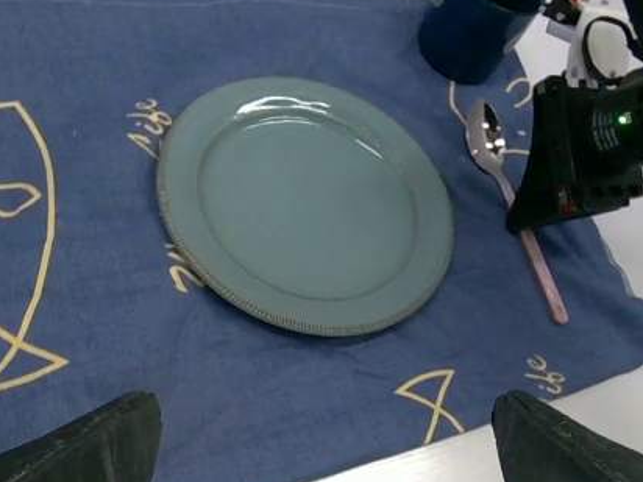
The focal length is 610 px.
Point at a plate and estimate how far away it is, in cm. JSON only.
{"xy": [303, 203], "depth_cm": 44.5}
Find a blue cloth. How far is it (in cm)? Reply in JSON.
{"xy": [19, 89], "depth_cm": 41.0}
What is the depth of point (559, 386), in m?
0.466
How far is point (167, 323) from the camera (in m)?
0.375
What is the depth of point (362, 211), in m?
0.461
